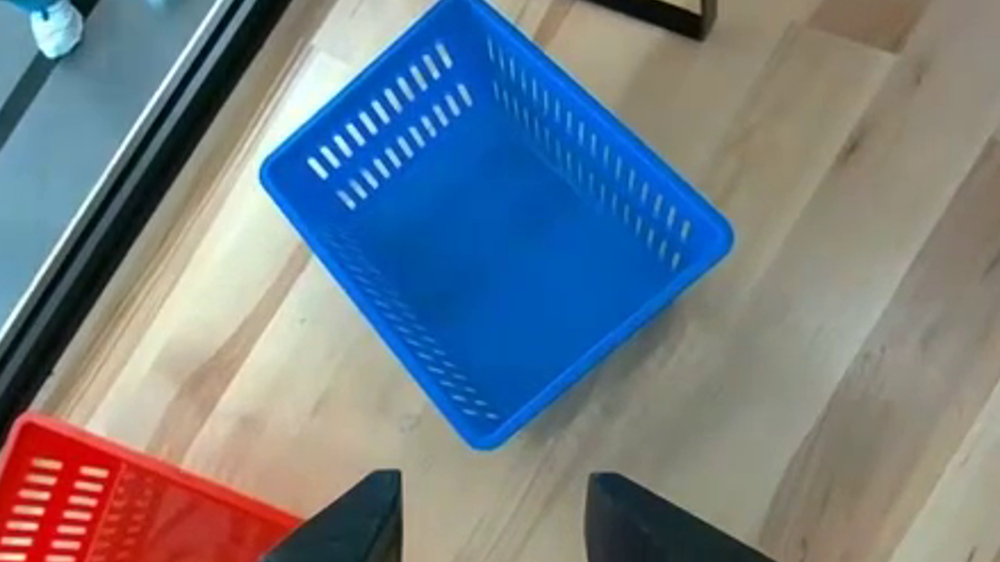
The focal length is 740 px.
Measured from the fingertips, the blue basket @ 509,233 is 23.0 cm away.
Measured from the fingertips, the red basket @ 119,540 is 29.4 cm away.
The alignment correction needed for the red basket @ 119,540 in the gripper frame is 16.3 cm left and 13.5 cm down.
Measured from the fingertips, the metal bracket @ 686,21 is 29.3 cm away.
